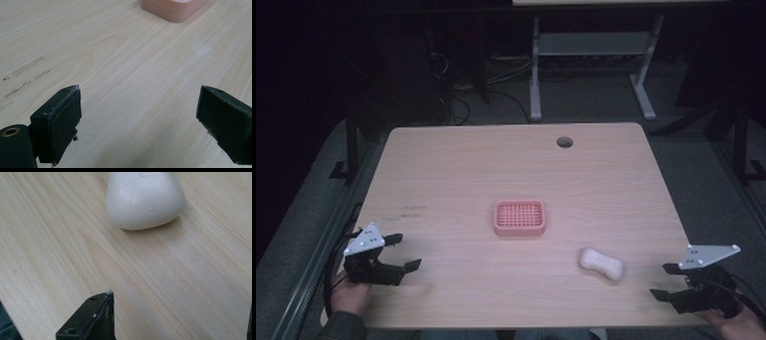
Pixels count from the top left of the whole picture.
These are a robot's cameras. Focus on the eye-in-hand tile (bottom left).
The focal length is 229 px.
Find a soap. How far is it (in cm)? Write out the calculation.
Position in the image: (144, 192)
Edges: (106, 197), (184, 197)
Size in pixels = 184 − 106 = 78 px
Physical size ≈ 4.8 cm
Distance = focal length × physical size ÷ size in pixels = 229 × 4.8 ÷ 78 = 14.1 cm
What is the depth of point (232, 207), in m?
0.17
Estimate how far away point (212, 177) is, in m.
0.18
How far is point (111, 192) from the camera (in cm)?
14.1
